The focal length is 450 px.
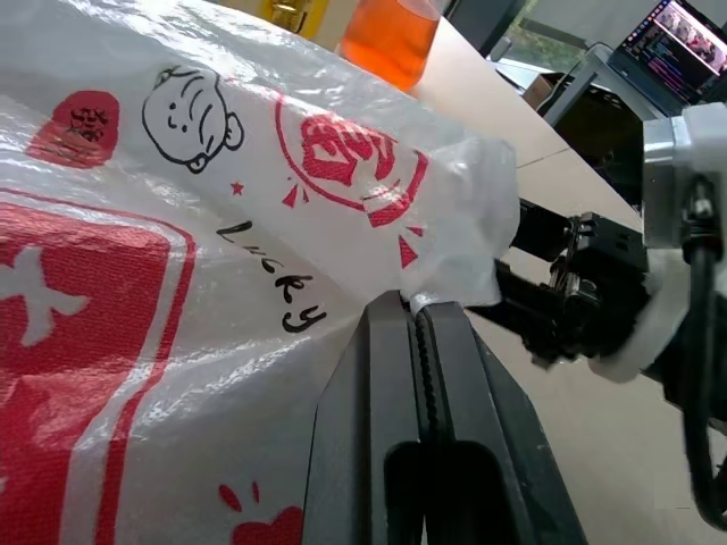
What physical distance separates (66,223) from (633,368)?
0.189 metres

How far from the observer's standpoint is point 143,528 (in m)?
0.078

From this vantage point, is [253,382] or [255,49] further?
[255,49]

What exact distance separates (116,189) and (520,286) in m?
0.138

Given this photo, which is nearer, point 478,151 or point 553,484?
point 553,484

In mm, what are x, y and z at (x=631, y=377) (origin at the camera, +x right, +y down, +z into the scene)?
(102, 40, 170)

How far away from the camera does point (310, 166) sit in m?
0.120

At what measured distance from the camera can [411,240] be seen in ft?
0.358

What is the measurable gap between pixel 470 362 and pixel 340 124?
0.247ft

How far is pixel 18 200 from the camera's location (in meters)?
0.104

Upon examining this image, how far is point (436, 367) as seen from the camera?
6.9 centimetres

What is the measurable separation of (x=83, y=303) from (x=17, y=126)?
0.067m

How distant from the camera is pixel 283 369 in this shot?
96mm

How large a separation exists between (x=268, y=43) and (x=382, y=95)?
4.0 cm

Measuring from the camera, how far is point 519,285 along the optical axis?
0.557 feet

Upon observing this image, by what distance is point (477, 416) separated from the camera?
6.2cm

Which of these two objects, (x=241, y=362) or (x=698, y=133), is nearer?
(x=241, y=362)

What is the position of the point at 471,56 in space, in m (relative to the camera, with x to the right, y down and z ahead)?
(0.134, -0.270, 0.551)

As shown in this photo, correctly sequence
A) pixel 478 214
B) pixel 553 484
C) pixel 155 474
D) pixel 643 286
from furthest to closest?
pixel 643 286 > pixel 478 214 > pixel 155 474 > pixel 553 484

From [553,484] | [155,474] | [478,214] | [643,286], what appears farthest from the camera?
[643,286]

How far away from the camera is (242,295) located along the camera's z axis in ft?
0.350

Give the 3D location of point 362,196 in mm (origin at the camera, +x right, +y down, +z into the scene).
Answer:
(0, -20, 115)

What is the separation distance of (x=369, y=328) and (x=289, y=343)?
0.098ft
